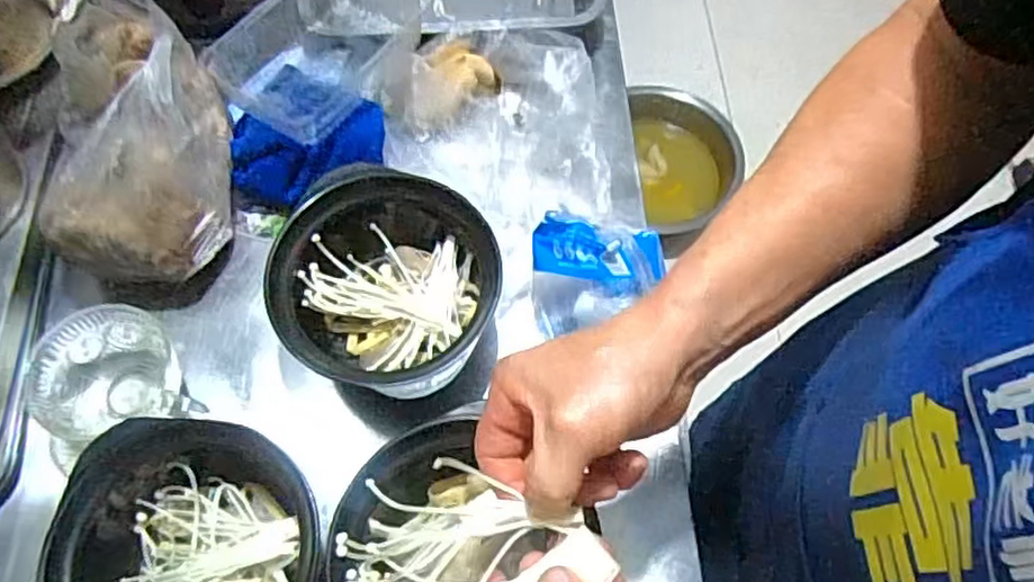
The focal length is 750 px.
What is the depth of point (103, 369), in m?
0.552
